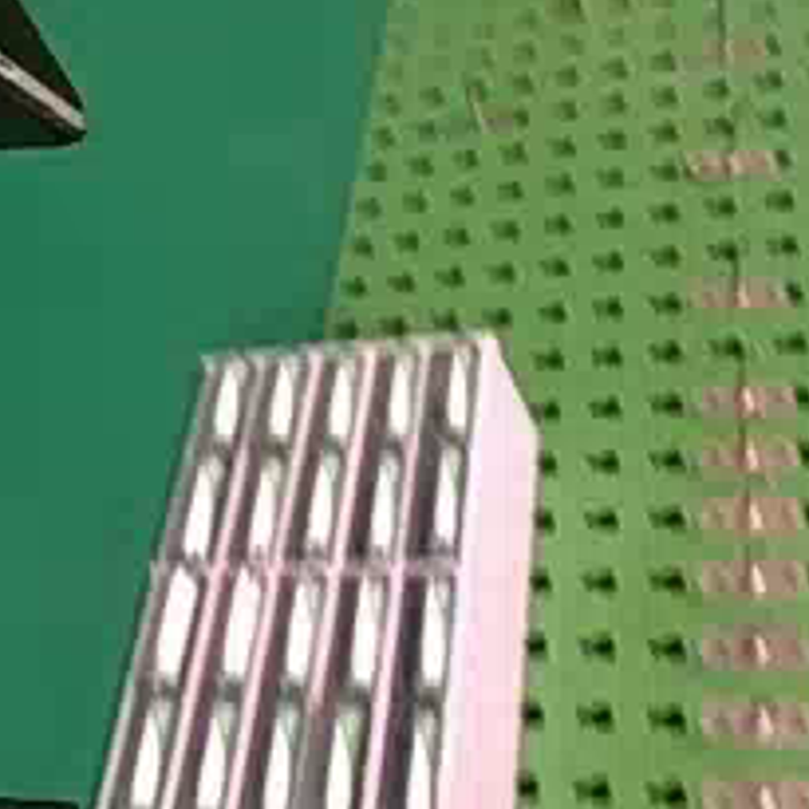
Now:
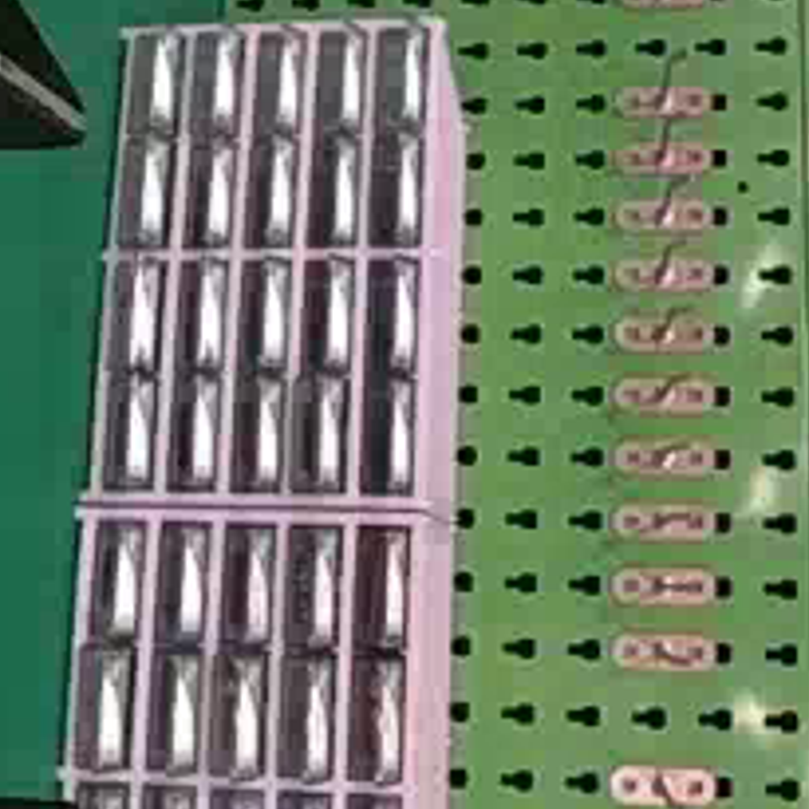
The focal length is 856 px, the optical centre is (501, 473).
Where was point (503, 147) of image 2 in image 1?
[575, 451]
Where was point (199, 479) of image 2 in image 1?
out of view
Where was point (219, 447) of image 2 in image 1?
[229, 782]
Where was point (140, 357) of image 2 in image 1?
[164, 675]
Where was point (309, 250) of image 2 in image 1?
[346, 566]
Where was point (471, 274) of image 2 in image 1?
[541, 583]
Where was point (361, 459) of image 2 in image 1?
[377, 803]
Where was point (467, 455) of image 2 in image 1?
[529, 784]
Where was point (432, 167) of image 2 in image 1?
[477, 483]
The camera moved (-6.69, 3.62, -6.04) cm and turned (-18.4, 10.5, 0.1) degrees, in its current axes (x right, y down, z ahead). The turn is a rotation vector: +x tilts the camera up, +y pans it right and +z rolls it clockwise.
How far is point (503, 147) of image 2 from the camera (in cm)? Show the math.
Same point in image 1: (575, 451)
Lens distortion: small
With the camera's turn undone = (575, 451) rotated by (18.4, -10.5, -0.1) degrees = (416, 163)
Disparity in x = 416 - 503 = -87 px
Pixels from centre = 416 - 501 = -85 px
Depth = (focal length * move right - pixels from centre * move ahead) / disparity = (856 * (-6.69) - (-85) * (-6.04)) / (-87) = (-5726.64 - 513.4) / (-87) = -6240.04 / (-87) = 71.7 cm
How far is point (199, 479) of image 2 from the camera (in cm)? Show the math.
Same point in image 1: out of view, so can't triangulate
Depth by eye: about 54.1 cm
